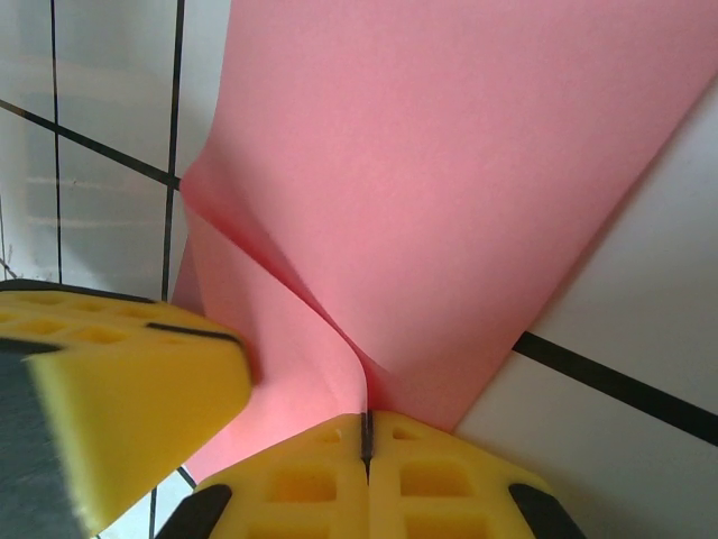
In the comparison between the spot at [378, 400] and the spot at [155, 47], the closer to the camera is the spot at [378, 400].
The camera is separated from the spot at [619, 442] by 0.06m.
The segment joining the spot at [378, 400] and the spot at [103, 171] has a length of 0.14m.
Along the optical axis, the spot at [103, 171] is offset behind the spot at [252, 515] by 0.11m.
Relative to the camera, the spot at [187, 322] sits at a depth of 0.11m.
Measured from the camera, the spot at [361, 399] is 0.09m away.
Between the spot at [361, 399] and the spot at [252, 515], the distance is 0.04m.
